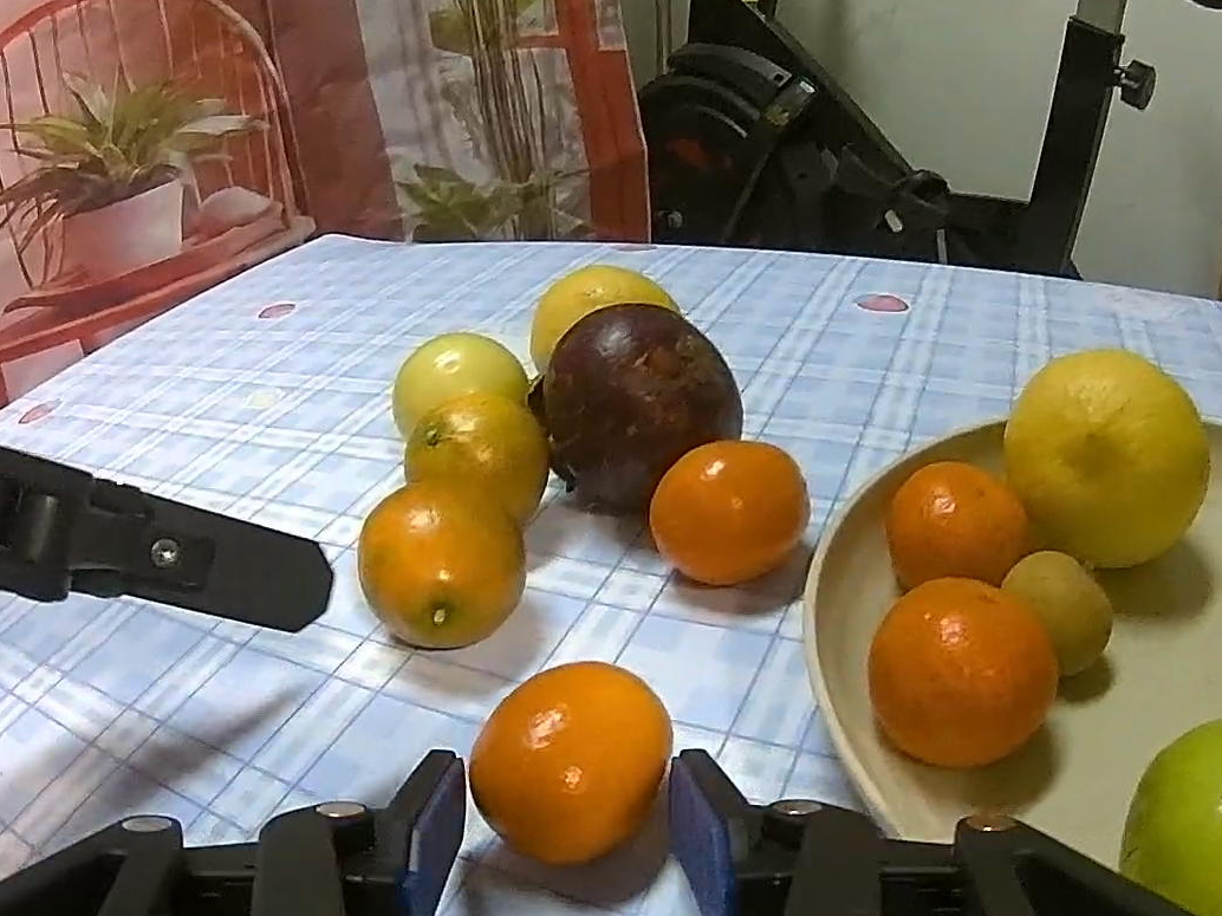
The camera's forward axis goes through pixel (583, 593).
Prompt: What is the camera-relative position of the lemon, in centimeters, with the axes x right, y down, z forward?
Response: (12.3, -2.1, 17.1)

Prompt: With the camera at the origin and axes x right, y down, z forward, what are the coordinates of the lone mandarin in centimeters?
Response: (0.2, 3.3, 13.4)

